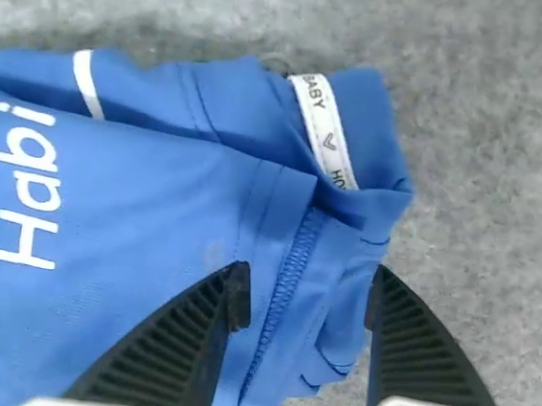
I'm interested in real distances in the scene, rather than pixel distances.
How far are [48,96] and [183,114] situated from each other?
39 millimetres

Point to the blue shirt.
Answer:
(156, 215)

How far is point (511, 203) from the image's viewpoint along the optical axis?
158 millimetres

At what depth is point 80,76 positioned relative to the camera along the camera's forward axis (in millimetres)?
128

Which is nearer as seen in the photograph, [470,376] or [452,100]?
[470,376]

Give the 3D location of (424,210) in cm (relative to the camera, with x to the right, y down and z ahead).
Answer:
(5.7, 0.3, 16.0)

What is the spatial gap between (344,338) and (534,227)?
83 millimetres

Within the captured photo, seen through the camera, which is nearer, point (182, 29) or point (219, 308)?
point (219, 308)

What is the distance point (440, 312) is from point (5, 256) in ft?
0.507

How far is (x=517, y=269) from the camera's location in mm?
165

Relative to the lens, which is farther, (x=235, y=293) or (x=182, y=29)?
(x=182, y=29)

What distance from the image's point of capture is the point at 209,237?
0.424 feet

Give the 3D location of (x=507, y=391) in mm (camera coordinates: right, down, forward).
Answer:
(101, 81, 183)

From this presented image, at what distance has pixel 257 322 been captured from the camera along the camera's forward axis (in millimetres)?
138

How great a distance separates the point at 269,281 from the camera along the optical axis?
5.27 inches

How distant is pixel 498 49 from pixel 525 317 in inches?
4.12

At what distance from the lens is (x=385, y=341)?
9.6cm

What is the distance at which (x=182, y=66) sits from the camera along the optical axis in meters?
0.133
